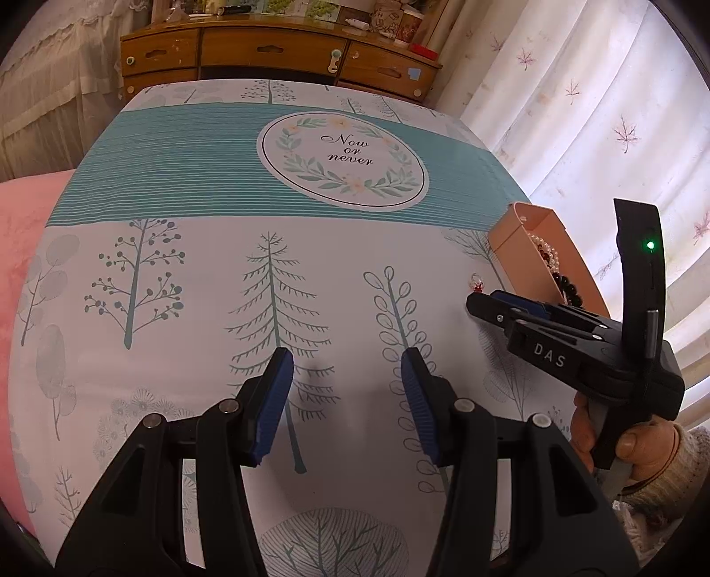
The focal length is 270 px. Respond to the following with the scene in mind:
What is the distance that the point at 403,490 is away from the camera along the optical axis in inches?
4.99

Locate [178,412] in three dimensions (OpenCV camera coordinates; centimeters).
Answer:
(-9.5, 7.5, 11.8)

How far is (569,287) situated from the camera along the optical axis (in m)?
0.238

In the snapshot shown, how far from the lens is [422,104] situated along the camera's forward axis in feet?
2.852

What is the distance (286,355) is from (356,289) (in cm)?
9.1

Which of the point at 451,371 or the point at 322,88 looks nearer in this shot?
the point at 451,371

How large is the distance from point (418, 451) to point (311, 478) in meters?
0.068

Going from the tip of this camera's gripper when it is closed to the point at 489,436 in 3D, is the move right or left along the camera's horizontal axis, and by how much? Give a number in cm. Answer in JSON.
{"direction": "right", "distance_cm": 4.0}

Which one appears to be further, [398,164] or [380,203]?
[398,164]

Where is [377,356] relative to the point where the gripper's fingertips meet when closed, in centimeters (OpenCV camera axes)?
(2.0, 1.5, 4.1)

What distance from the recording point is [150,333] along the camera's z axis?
0.135 m

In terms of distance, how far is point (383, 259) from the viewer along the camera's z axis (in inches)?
8.51

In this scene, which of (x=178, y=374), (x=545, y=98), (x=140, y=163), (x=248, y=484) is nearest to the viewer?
(x=248, y=484)

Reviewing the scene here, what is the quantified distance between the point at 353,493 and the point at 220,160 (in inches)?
11.50

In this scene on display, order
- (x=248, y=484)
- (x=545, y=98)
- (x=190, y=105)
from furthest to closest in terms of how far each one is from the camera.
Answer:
1. (x=545, y=98)
2. (x=190, y=105)
3. (x=248, y=484)

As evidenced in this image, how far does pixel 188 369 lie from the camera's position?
5.25 inches

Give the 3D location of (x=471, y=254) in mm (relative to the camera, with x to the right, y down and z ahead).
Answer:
(124, -25, 253)

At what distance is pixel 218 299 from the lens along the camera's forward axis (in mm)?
161

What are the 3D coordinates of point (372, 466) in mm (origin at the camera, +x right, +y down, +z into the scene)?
(15, 110, 132)

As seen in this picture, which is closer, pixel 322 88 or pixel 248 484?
pixel 248 484

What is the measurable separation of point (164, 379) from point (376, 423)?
13.0cm

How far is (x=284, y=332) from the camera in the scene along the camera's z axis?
16.3cm

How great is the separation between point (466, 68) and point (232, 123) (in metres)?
0.796

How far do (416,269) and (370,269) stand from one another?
0.042 meters

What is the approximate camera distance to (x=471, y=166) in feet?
1.229

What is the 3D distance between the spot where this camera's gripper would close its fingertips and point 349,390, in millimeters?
41

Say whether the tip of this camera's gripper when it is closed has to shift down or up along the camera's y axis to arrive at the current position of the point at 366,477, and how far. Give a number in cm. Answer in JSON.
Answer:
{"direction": "down", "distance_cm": 8.1}
